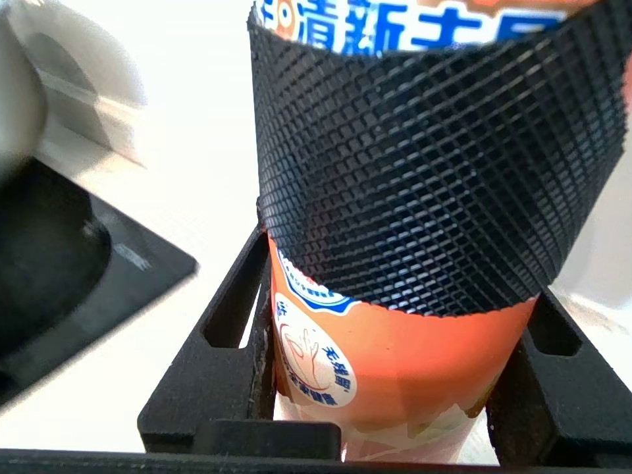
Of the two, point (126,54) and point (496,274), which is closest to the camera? point (496,274)
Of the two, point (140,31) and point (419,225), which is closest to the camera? point (419,225)
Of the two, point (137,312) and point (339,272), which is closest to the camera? point (339,272)
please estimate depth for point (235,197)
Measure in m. 0.329 meters
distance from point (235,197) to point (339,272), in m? 0.271 meters
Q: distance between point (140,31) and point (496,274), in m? 0.354 meters
